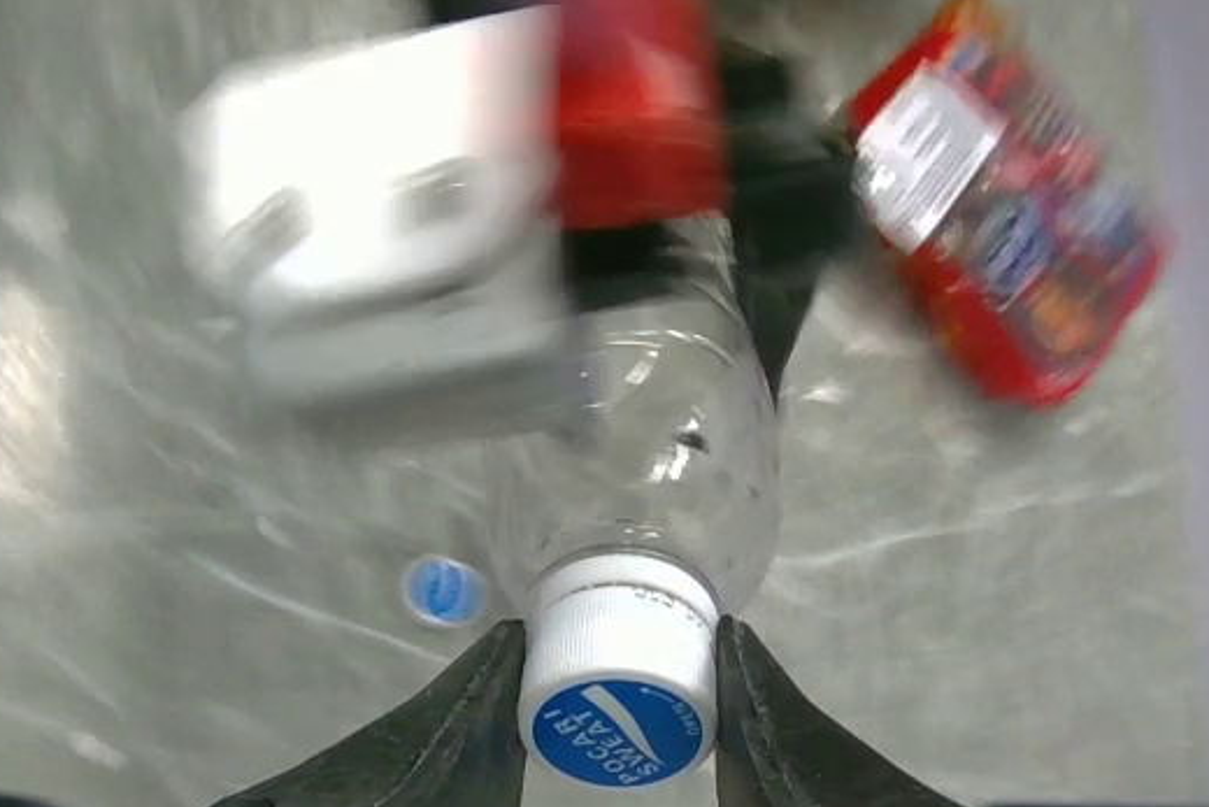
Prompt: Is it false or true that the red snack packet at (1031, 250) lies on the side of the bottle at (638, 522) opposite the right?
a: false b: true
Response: a

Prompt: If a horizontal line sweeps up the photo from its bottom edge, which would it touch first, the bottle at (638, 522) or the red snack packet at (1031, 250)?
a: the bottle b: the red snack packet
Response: a

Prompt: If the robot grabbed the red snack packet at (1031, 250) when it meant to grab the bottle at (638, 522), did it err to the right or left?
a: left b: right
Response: b

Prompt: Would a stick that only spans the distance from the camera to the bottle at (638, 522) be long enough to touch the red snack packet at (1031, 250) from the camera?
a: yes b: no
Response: b

